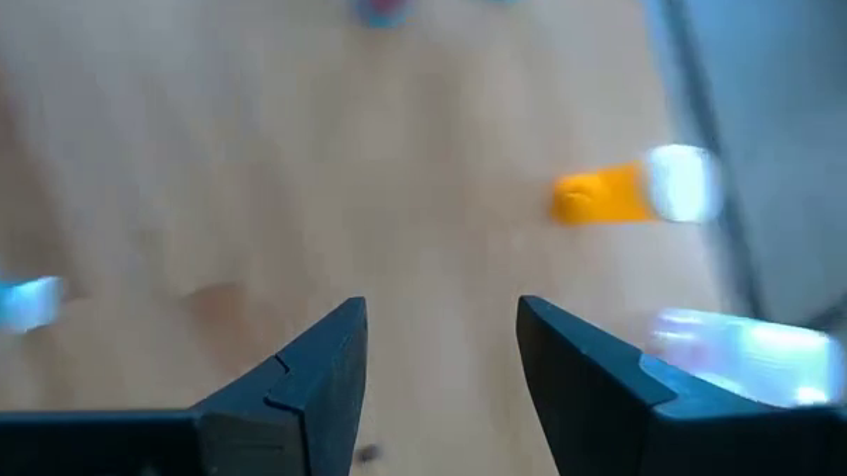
fingertip plane to the white cap at (x=30, y=305) ... 125 mm
